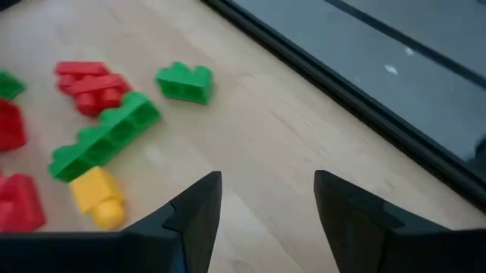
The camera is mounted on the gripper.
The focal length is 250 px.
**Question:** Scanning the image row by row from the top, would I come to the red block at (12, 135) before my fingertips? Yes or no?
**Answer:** Yes

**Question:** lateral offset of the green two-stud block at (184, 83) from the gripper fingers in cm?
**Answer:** Left by 8cm

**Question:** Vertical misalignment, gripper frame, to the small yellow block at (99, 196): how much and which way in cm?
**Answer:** Down by 8cm

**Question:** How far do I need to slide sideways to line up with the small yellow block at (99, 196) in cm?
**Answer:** Left by 15cm

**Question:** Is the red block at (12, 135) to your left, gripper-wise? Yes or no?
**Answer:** Yes

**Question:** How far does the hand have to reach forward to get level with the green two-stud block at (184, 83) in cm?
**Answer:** Roughly 19cm

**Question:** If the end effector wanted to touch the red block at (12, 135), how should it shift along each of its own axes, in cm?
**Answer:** Left by 29cm, down by 4cm, forward by 18cm

